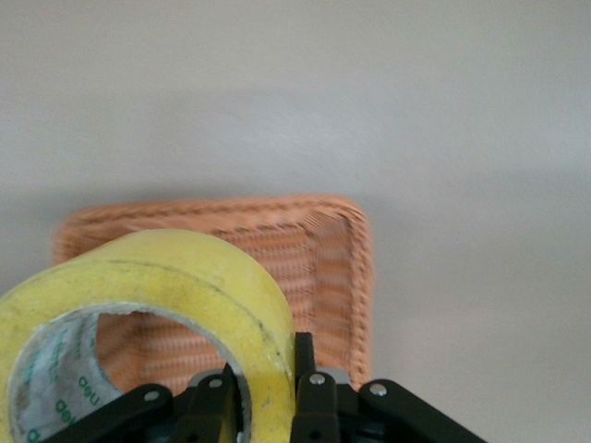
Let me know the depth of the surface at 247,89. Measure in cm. Maybe 32.4 cm.
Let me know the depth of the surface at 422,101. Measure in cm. Maybe 35.3 cm.
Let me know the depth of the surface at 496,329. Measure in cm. Maybe 40.4 cm.
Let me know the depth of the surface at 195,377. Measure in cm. Maybe 13.1 cm.
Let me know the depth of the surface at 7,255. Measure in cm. Maybe 31.0 cm.
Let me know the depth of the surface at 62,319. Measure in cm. Maybe 10.8 cm.
